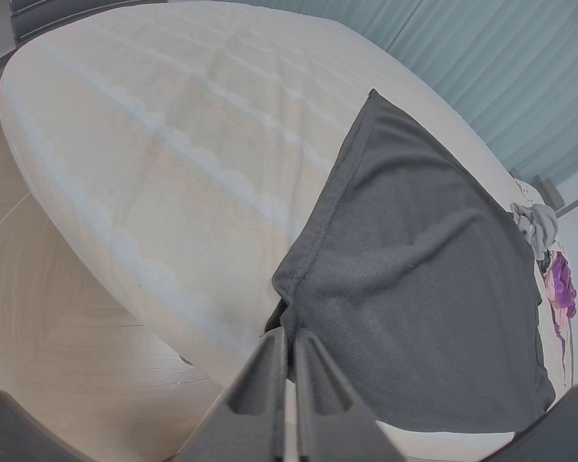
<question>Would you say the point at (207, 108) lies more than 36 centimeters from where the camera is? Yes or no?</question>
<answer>No</answer>
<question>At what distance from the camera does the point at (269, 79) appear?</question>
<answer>About 21.6 centimeters</answer>
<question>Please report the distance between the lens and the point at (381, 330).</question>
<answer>About 11.9 centimeters</answer>
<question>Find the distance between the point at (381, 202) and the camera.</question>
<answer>About 17.4 centimeters</answer>
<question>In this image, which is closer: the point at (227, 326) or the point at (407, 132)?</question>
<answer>The point at (227, 326)</answer>
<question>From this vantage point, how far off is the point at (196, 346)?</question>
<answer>About 10.7 centimeters</answer>
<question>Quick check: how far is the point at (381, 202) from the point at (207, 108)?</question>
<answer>About 17.2 centimeters</answer>
